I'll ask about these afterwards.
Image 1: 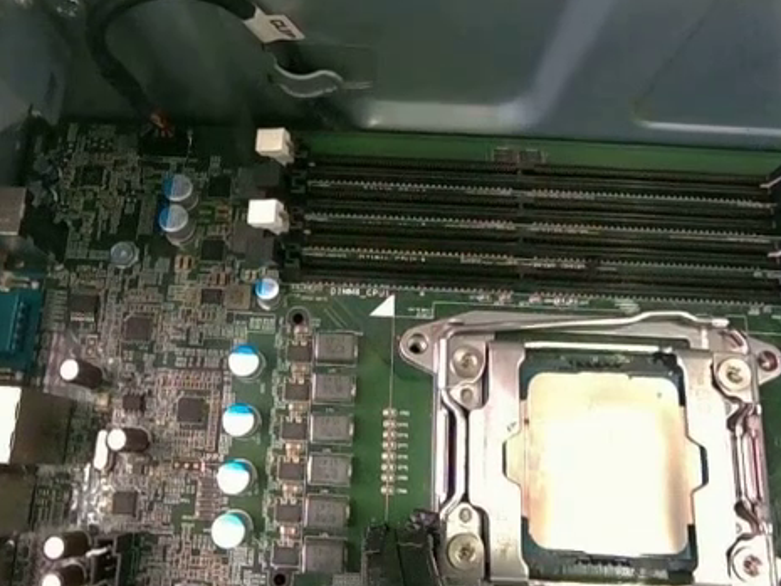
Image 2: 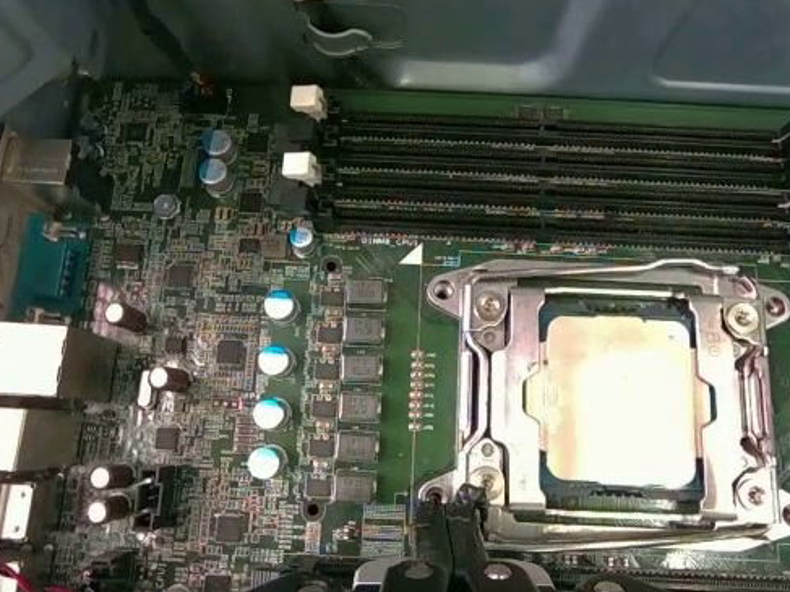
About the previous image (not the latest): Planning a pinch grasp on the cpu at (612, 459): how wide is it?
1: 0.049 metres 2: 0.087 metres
1
